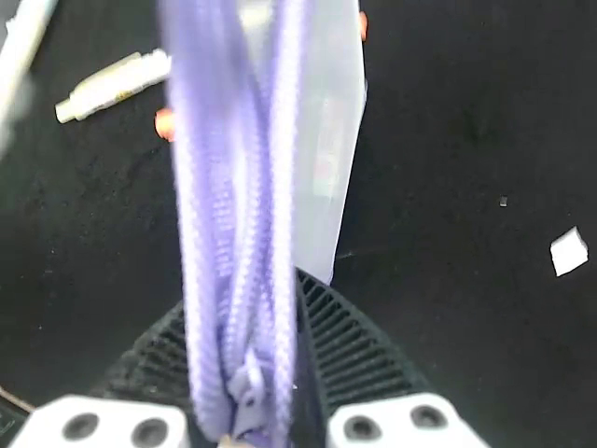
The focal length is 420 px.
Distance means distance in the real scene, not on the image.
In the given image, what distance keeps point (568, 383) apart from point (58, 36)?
39.8cm

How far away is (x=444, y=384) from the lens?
0.284 meters

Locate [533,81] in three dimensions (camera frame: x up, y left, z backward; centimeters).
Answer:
(8.8, -15.2, -27.0)

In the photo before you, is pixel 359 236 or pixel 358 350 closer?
pixel 358 350

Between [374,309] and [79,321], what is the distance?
0.620ft

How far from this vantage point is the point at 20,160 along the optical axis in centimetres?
26.1

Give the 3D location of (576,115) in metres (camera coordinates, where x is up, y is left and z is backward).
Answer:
(0.067, -0.183, -0.273)

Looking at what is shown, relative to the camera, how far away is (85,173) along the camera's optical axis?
0.861 ft

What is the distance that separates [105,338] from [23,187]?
10.7 cm

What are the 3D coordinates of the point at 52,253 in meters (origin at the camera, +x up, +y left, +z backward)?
(-0.021, 0.150, -0.266)

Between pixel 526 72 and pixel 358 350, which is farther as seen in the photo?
pixel 526 72

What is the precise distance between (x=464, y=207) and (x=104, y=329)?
0.243 meters

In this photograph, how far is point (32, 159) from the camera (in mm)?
261

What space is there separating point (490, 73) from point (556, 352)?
190 millimetres

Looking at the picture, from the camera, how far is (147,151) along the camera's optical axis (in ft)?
0.862

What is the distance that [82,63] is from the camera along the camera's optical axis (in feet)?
0.844

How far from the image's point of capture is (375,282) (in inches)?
10.87

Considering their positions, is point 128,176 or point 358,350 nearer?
point 358,350

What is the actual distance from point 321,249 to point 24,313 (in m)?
0.192

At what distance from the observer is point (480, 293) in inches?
11.03

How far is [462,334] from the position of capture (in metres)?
0.282
